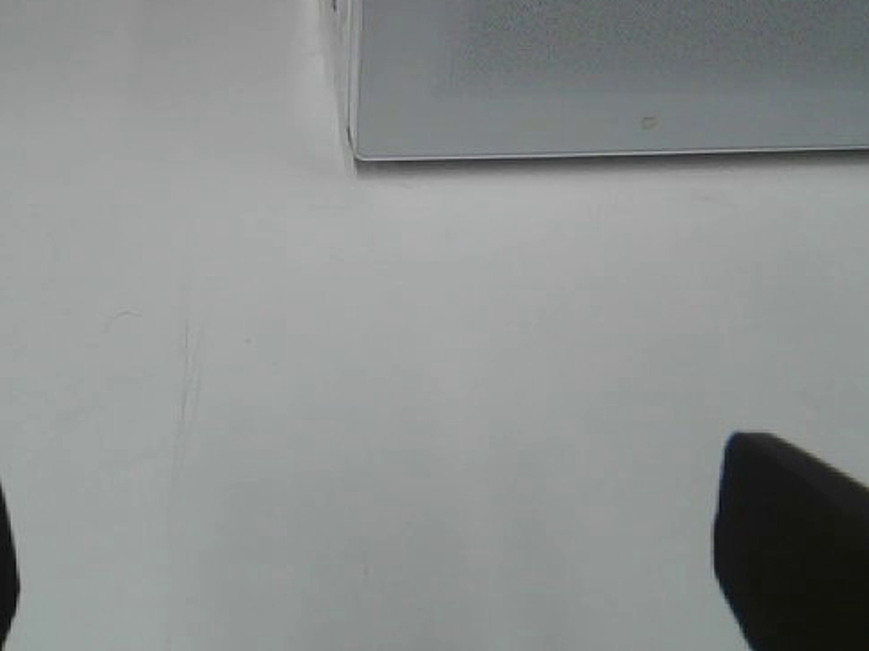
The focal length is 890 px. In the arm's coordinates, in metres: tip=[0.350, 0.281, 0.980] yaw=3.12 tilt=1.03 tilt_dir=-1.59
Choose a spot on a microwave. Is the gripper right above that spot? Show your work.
Microwave: pixel (511, 27)
Spot straight below the gripper: below the image
Offset right in the image ~ 0.077 m
Offset up in the image ~ 0.344 m
Image right, in the arm's axes = (cos(yaw), sin(yaw)) = (cos(3.12), sin(3.12)) = (-1.000, 0.022)
Image up, in the arm's axes = (-sin(yaw), cos(yaw)) = (-0.022, -1.000)
Move = offset right * image right + offset up * image up = 0.077 * (-1.000, 0.022) + 0.344 * (-0.022, -1.000) = (-0.085, -0.342) m
Goal = tip + move = (0.350, 0.281) + (-0.085, -0.342) = (0.265, -0.061) m
Length of the move = sqrt((-0.085)**2 + (-0.342)**2) = 0.352 m
Lined up (within 0.02 m)? 0.352 >= 0.02, so no
